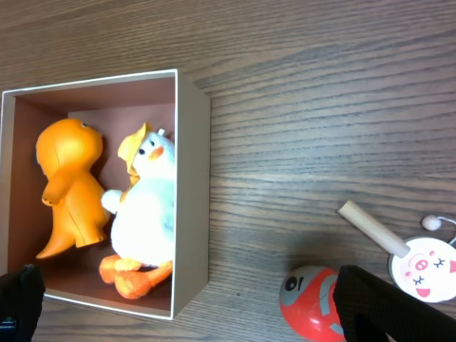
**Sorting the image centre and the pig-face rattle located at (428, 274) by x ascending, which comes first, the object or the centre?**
the centre

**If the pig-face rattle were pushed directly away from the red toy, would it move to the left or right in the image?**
right

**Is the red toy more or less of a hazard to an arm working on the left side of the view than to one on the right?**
less

